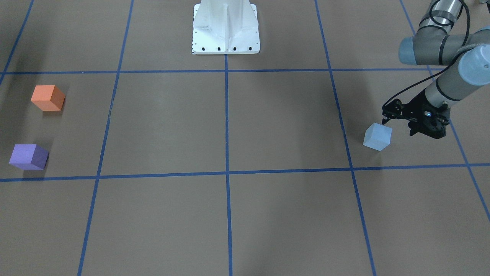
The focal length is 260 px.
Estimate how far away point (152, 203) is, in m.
0.786
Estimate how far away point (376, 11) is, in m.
1.180
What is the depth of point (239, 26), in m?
1.031
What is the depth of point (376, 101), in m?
0.973
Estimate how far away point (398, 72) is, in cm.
103.5
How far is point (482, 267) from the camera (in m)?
0.752
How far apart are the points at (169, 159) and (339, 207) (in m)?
0.551
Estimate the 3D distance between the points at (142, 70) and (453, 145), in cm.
113.8
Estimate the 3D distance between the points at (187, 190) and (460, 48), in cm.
80.1
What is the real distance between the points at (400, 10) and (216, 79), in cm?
90.3
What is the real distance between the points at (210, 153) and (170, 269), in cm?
34.9
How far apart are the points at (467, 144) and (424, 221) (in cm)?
34.9
